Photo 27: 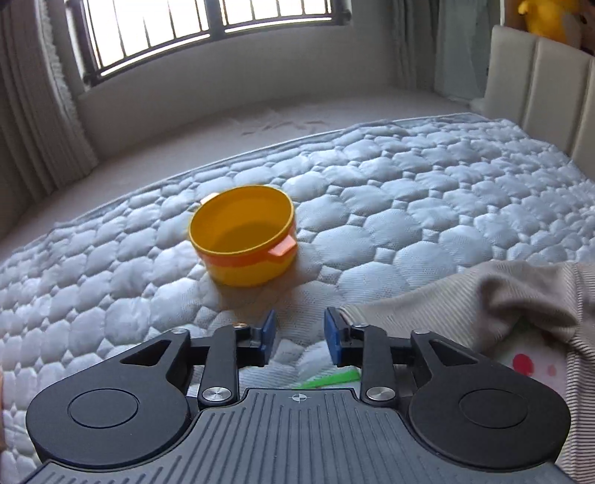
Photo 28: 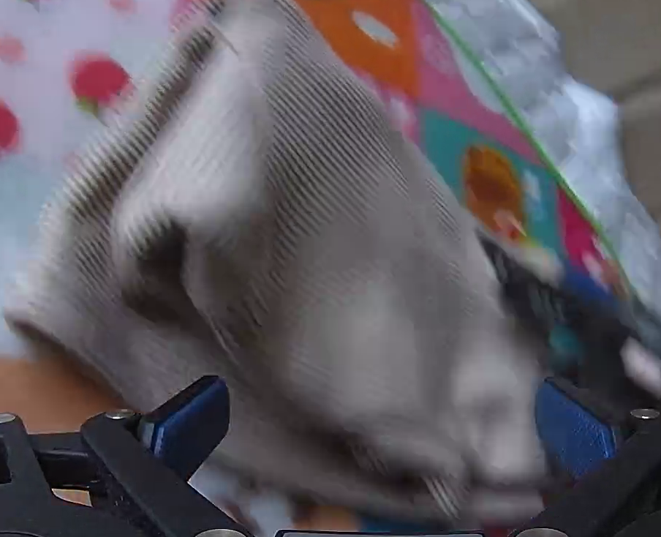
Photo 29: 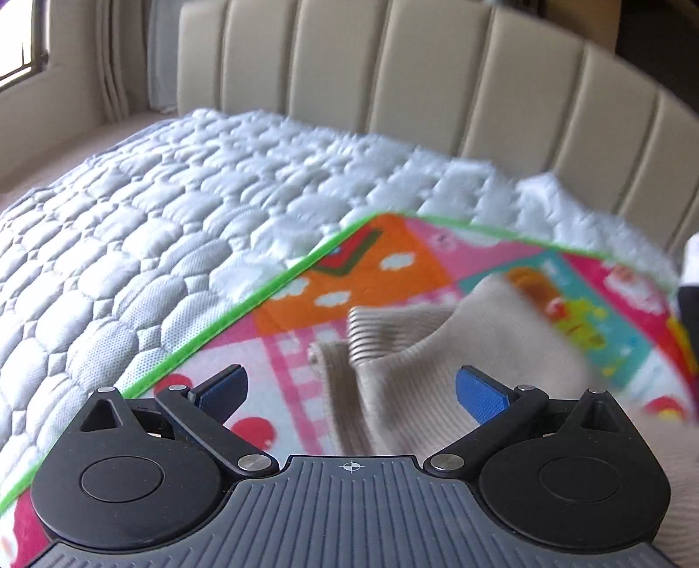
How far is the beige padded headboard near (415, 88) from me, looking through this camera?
About 52.0 cm
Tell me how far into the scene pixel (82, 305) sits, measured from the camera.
About 23.8 cm
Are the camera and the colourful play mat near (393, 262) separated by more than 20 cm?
Yes
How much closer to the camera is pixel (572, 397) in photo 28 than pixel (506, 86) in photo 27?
44.9 cm
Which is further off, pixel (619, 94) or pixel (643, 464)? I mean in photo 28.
Pixel (619, 94)
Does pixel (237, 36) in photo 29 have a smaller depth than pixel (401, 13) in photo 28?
No
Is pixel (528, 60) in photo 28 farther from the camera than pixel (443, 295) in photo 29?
Yes
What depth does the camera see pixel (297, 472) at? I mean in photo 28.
About 21.3 cm
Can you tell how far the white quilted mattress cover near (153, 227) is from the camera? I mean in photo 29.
About 32.7 cm
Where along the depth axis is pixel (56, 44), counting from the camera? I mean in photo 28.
About 20.2 cm
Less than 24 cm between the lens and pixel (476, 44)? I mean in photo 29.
No
